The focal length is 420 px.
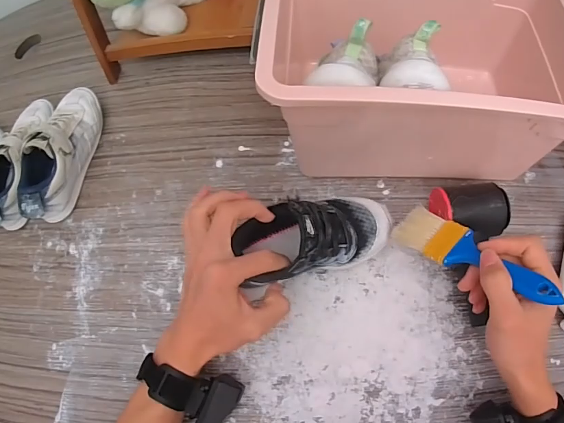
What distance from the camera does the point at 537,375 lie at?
0.29m

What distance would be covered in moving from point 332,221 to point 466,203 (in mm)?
134

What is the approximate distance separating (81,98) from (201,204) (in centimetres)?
28.6

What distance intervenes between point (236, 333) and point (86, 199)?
28.8 cm

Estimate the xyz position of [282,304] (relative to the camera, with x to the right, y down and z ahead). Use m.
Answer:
(0.000, 0.080, 0.359)

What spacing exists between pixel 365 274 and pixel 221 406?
0.656 feet

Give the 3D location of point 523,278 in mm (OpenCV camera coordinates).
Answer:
(185, 50, 284)

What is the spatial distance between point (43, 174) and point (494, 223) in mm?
506

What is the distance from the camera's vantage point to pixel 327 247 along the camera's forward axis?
0.37 m

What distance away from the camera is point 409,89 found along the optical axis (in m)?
0.30

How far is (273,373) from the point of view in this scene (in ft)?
1.31

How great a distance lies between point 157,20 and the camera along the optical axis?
19.95 inches

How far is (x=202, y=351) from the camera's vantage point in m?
0.35

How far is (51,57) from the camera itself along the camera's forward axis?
0.62 meters

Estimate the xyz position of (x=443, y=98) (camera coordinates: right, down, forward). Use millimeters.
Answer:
(120, -89, 298)

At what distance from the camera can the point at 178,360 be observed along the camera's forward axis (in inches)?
13.87

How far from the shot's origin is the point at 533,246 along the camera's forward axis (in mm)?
296
